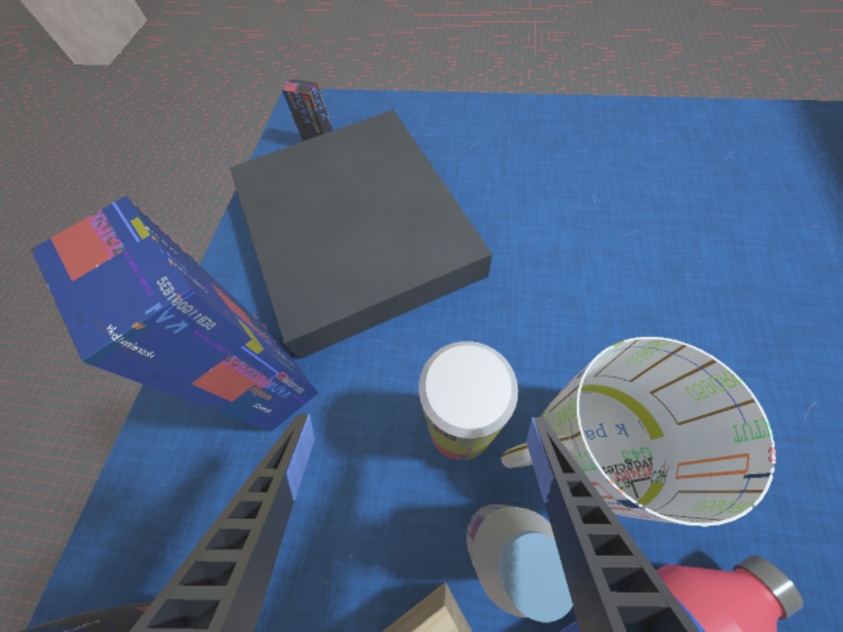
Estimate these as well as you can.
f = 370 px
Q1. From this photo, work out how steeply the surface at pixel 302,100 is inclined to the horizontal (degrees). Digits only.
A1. 89

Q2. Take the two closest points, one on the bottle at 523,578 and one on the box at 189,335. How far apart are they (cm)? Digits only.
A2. 17

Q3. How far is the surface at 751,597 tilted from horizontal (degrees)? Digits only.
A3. 38

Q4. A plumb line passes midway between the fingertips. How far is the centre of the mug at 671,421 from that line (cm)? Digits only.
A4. 13

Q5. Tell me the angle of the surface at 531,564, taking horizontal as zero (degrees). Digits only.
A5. 0

